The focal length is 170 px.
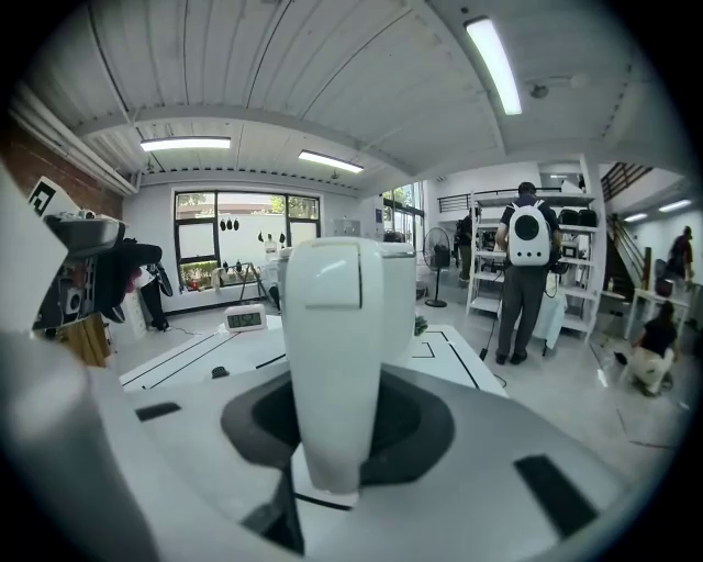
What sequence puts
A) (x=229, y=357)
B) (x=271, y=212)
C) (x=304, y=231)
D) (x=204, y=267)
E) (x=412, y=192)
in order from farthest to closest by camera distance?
(x=412, y=192)
(x=304, y=231)
(x=271, y=212)
(x=204, y=267)
(x=229, y=357)

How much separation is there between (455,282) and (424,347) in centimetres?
449.8

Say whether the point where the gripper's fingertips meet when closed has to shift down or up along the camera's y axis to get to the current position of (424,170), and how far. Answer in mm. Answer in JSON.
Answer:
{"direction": "up", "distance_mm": 2366}

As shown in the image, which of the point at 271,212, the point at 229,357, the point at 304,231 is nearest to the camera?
the point at 229,357

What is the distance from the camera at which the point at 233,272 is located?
3.334 m

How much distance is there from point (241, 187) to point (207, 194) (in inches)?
31.76

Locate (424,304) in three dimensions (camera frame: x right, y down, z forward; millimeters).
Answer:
(1497, 433, 2882)

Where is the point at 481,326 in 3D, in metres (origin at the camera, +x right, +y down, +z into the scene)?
(1.893, 0.623, 1.855)

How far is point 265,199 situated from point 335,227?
185.1cm

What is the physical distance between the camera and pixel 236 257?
346.5 cm

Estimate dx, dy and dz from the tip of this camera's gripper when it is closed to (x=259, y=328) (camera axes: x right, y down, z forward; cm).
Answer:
(-26.5, 10.1, 39.0)

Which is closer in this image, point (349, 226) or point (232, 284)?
point (232, 284)

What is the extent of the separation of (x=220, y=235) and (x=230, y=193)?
98.0cm

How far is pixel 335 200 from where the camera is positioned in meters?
4.269

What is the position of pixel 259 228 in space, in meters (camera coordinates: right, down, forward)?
(-1.997, -1.252, 3.621)

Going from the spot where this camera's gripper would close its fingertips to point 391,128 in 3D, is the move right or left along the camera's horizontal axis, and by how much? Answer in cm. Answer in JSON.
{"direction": "right", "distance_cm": 71.4}

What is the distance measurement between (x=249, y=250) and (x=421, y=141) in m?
4.104

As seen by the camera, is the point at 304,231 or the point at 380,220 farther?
the point at 380,220

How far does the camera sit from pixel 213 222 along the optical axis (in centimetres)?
302.1

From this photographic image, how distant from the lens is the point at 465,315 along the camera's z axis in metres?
2.250

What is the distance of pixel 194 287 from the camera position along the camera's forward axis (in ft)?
9.781

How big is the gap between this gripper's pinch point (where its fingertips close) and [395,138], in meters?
3.200

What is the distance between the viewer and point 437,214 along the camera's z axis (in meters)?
5.178

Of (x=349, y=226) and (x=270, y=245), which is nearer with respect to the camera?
(x=270, y=245)

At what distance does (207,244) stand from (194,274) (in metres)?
0.744

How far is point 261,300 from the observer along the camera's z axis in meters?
3.534

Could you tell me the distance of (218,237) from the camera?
10.270 feet
